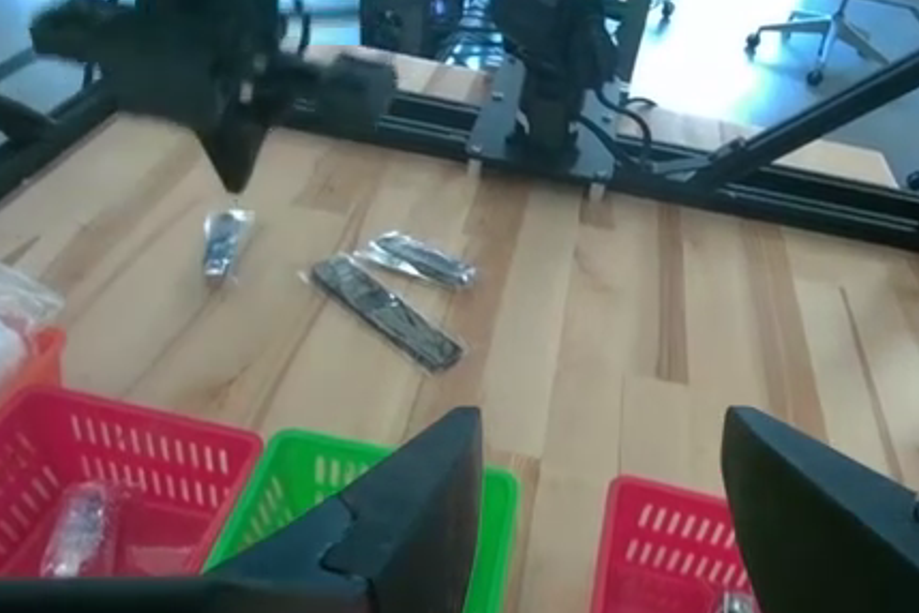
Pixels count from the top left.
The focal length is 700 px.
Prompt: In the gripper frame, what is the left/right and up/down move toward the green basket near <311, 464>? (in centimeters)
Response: 12.0 left, then 11.6 down

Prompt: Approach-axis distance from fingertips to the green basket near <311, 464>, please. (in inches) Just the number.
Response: 7.0

